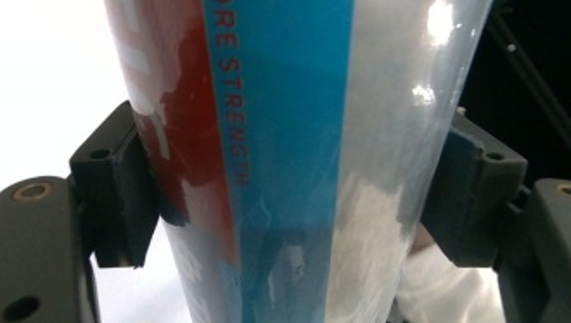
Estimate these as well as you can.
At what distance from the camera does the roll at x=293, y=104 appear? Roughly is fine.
6 cm
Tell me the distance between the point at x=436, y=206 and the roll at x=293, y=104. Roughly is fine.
6 cm
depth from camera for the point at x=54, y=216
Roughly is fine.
6 cm
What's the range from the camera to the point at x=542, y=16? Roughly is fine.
103 cm
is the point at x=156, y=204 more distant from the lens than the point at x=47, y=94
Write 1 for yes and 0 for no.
0
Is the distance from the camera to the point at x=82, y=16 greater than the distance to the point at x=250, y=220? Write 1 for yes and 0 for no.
1
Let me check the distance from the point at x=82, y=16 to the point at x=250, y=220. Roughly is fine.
43 cm
